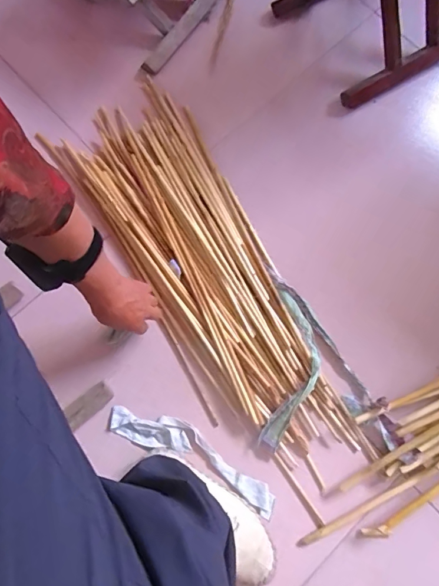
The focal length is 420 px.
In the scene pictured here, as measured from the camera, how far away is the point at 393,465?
1.983 ft

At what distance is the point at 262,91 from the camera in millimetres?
777

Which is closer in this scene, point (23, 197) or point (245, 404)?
point (23, 197)

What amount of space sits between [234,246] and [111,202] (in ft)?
0.711

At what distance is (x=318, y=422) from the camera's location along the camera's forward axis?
636 mm

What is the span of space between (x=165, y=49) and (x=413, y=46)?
1.516 ft

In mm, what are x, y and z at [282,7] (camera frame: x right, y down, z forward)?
(123, -553, 798)

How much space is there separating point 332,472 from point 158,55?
0.770m

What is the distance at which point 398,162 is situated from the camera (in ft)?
2.422

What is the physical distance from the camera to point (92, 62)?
2.474ft

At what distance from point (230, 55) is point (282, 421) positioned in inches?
26.18

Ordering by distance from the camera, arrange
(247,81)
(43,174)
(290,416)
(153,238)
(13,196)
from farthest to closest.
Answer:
(247,81)
(153,238)
(290,416)
(43,174)
(13,196)

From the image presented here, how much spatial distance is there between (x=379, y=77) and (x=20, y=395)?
778 mm

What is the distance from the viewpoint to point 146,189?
709 millimetres

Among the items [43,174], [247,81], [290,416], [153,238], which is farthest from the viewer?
[247,81]

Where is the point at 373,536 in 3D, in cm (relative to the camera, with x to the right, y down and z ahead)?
(22.3, 35.1, 59.9)

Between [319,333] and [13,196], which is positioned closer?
[13,196]

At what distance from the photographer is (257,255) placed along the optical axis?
68.3cm

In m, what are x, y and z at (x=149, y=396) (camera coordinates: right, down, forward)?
(-0.109, 0.162, 0.651)

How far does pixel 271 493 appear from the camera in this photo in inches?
24.36

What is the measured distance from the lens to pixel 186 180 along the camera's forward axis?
0.711 meters

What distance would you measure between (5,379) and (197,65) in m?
0.689

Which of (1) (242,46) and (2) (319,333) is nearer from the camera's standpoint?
(2) (319,333)
